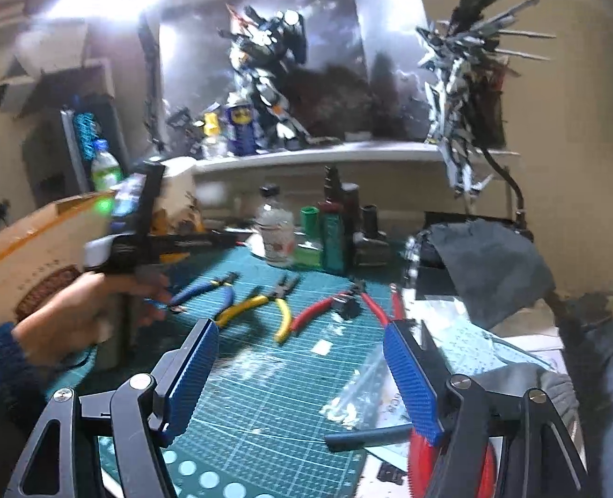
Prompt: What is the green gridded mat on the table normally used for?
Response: It protects the work surface while cutting or doing craft work.

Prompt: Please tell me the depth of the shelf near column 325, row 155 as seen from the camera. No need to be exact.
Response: 400 mm

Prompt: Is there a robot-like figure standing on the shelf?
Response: Yes, there is

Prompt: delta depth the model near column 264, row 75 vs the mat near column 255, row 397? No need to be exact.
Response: 202 mm

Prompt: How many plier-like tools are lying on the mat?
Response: Three

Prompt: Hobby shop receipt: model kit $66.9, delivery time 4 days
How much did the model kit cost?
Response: $66.9

